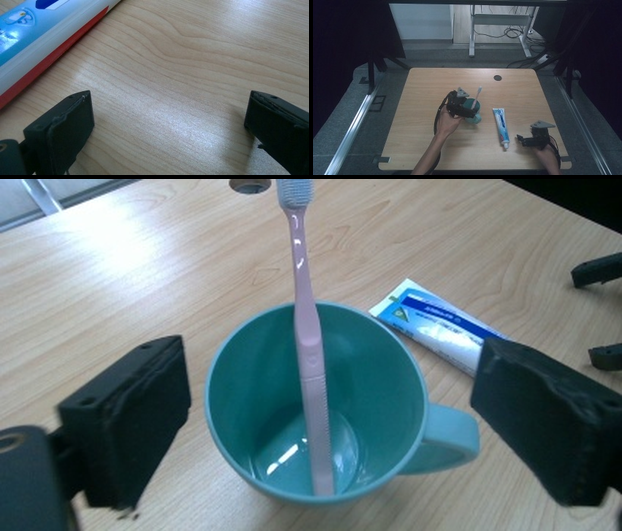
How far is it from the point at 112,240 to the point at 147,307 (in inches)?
3.93

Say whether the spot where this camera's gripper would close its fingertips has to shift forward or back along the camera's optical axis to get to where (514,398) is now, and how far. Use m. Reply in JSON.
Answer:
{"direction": "back", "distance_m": 0.033}

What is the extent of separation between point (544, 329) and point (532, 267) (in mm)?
80

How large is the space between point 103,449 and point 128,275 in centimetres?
27.2

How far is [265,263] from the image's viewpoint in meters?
0.302

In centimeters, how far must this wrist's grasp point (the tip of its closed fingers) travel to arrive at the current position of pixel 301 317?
3.8

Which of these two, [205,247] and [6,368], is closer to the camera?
[6,368]

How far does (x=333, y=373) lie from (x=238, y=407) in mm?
58

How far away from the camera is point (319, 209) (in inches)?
13.83

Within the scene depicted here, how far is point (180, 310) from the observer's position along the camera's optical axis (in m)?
0.268

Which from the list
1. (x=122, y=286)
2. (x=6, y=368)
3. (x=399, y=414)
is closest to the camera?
(x=399, y=414)

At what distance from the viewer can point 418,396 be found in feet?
0.430

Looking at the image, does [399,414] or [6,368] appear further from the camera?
[6,368]

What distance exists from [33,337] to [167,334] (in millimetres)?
102

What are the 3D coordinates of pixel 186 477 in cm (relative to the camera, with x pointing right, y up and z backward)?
(-7.8, -7.7, -19.9)

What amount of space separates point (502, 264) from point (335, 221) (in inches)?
6.97

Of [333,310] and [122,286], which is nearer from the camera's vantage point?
[333,310]

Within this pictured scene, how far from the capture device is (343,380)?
18.8cm

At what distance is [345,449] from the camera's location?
8.19 inches

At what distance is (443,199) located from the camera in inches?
14.72

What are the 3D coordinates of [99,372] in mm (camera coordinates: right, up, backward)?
(-157, -12, -234)

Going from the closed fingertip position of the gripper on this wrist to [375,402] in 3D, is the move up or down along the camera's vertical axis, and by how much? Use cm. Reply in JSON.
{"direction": "down", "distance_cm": 2.4}

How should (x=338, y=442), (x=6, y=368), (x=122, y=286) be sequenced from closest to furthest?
1. (x=338, y=442)
2. (x=6, y=368)
3. (x=122, y=286)

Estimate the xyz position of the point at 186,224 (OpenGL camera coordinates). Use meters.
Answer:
(-0.128, 0.136, -0.327)

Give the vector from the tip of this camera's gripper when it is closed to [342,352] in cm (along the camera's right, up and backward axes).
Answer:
(0.7, 0.3, -5.9)

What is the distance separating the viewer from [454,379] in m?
0.247

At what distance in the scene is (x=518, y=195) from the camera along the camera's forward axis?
0.389m
